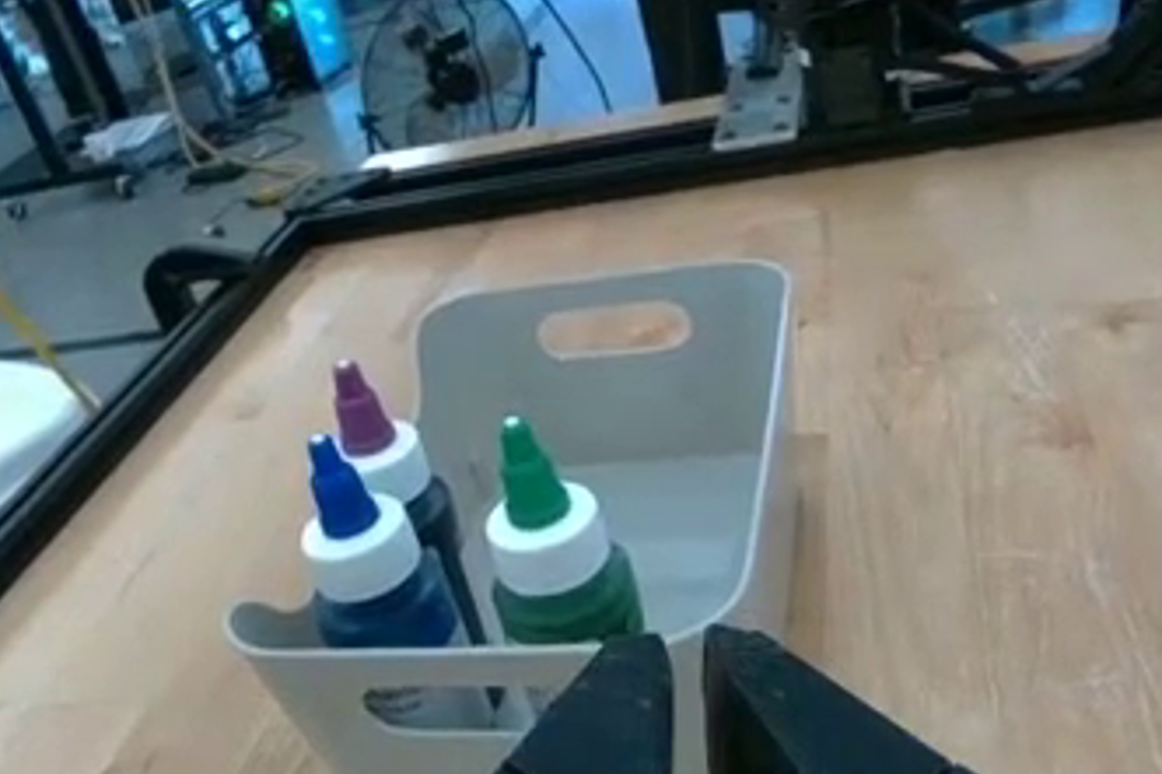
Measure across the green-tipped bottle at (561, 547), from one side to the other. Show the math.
True size ≈ 4.3 cm
Edge pixels: (551, 462), (573, 643)
Size in the image = √((573 − 551)² + (643 − 462)²) = 182 px
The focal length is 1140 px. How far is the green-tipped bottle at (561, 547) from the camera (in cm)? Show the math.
Depth = focal length × true size ÷ size in the image = 1140 × 4.3 ÷ 182 = 26.9 cm
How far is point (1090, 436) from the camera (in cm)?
41.6
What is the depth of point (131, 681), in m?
0.432
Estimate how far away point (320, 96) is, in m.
4.269
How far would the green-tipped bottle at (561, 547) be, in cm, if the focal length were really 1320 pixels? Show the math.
Depth = focal length × true size ÷ size in the image = 1320 × 4.3 ÷ 182 = 31.2 cm
